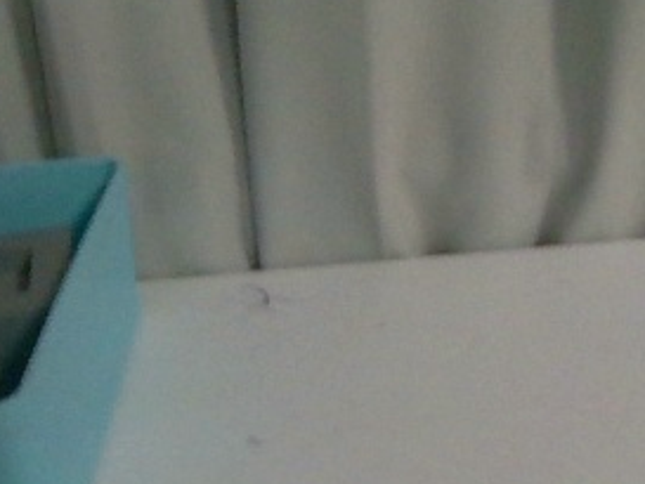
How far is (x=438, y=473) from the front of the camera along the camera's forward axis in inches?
18.39

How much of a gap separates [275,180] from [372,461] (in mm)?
210

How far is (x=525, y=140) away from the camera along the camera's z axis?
617 mm

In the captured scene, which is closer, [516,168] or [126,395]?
[126,395]

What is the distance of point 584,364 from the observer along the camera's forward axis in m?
0.532

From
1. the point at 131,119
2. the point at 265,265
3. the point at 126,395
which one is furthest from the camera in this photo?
the point at 265,265

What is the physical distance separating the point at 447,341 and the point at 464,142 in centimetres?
13.5

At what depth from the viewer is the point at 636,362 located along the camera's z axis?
0.531 metres

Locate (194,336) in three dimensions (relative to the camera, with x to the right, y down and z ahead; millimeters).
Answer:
(-78, 59, 588)

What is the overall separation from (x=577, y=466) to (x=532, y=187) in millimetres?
233

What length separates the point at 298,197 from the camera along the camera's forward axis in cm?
62.0

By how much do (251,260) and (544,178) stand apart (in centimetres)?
20.8

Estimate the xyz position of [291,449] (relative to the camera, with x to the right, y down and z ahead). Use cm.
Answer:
(-1.6, 10.9, 49.0)

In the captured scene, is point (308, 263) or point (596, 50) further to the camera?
point (308, 263)

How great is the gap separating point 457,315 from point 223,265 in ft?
0.548

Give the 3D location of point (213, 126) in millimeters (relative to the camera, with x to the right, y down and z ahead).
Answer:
(-66, -71, 597)

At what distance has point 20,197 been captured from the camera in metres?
0.579

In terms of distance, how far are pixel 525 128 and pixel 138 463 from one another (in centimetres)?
32.1

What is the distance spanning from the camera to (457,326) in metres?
0.576

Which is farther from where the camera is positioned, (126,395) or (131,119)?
(131,119)

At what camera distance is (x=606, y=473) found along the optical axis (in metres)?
0.457

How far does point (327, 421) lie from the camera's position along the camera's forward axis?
509 millimetres

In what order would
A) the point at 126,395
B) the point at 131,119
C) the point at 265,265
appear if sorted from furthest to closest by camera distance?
the point at 265,265 > the point at 131,119 > the point at 126,395
